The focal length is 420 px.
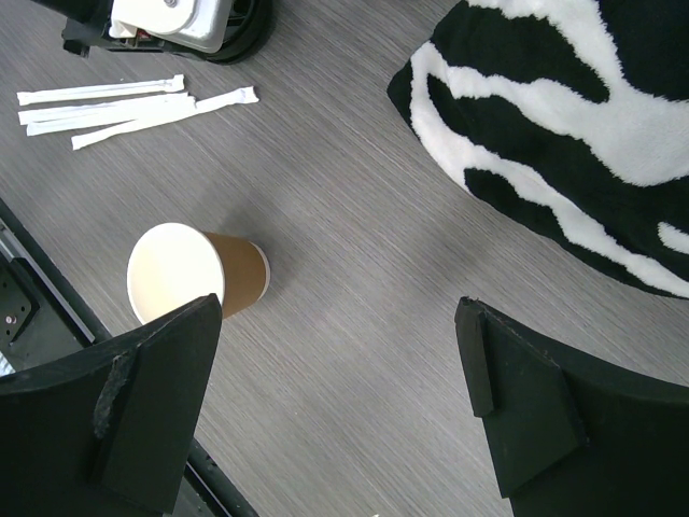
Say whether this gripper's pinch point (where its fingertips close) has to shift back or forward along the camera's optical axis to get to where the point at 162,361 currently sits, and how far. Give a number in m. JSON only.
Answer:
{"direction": "back", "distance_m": 0.046}

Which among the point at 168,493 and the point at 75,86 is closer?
the point at 168,493

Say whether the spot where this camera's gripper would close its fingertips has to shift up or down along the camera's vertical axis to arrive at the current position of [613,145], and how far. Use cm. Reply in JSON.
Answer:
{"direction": "up", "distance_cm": 7.3}

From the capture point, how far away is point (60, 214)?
471mm

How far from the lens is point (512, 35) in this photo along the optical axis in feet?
0.749

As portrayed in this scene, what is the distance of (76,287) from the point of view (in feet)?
1.534

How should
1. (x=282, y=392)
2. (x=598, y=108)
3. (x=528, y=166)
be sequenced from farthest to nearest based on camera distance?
1. (x=282, y=392)
2. (x=528, y=166)
3. (x=598, y=108)

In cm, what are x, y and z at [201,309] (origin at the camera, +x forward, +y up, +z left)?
(13.2, -1.6, 4.5)

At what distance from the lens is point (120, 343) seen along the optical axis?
9.8 cm

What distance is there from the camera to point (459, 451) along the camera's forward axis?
1.103ft

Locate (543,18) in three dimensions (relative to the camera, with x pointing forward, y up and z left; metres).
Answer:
(0.208, 0.119, -0.098)

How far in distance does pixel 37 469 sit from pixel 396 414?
0.318m

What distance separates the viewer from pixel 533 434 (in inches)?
3.60

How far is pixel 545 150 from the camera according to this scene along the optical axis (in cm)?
25.3

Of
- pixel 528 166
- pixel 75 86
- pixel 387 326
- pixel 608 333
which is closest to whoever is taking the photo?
pixel 528 166

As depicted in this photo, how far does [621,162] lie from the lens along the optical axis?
204mm

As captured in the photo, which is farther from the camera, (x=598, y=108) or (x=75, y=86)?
(x=75, y=86)

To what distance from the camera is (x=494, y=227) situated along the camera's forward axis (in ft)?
1.049

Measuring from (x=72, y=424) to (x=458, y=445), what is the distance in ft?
1.060

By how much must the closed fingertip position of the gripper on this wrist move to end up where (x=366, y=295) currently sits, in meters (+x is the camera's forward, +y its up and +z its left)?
(0.207, -0.014, -0.020)

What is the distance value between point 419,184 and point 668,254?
170 mm

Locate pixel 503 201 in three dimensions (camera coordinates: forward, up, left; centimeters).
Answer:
(29.8, 4.0, -11.1)

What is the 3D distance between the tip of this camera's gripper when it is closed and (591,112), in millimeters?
164

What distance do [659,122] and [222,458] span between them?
432mm

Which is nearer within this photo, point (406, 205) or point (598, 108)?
point (598, 108)

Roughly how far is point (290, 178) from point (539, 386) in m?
0.315

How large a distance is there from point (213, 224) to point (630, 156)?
333 mm
